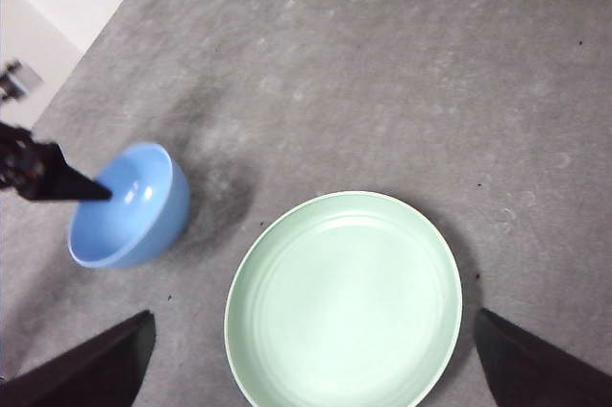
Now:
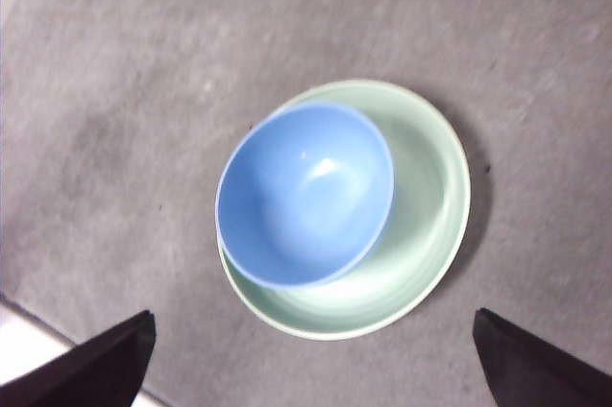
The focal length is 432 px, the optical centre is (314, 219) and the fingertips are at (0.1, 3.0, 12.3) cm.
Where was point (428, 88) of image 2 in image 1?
[423, 199]
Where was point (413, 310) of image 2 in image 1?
out of view
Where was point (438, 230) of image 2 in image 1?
[432, 338]
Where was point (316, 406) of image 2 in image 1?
out of view
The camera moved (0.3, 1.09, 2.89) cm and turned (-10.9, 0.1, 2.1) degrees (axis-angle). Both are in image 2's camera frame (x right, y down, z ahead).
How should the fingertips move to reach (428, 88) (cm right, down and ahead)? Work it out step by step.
In image 1: (423, 199)
Lens distortion: small
Corrected for the turn = (423, 199) rotated by (10.9, -0.1, -2.1) degrees = (423, 111)
Parallax in y = 111 - 88 = 23 px
Pixels from centre = 111 - 219 = -108 px
Depth = (focal length * move down - pixels from centre * move ahead) / parallax = (432 * 1.09 - (-108) * 2.89) / 23 = (470.88 - (-312.12)) / 23 = 783 / 23 = 34.0 cm
Right of the camera = (x - centre x) * depth / focal length = (428 - 314) * 34.0 / 432 = 9.0 cm
Down from the camera = (y - centre y) * depth / focal length = (88 - 219) * 34.0 / 432 = -10.3 cm
From the fingertips = (right, down, depth) - fingertips = (9.0, -10.3, 34.0) - (0.1, 3.0, 12.3) = (8.9, -13.3, 21.7) cm
Between the fingers? no
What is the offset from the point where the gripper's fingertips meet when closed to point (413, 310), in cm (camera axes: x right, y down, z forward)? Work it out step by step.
In image 1: out of view, so can't triangulate
Estimated depth: about 29.8 cm
Right of the camera = (x - centre x) * depth / focal length = (413 - 314) * 29.8 / 432 = 6.8 cm
Down from the camera = (y - centre y) * depth / focal length = (310 - 219) * 29.8 / 432 = 6.3 cm
From the fingertips = (right, down, depth) - fingertips = (6.8, 6.3, 29.8) - (0.1, 3.0, 12.3) = (6.7, 3.3, 17.5) cm
Between the fingers? no
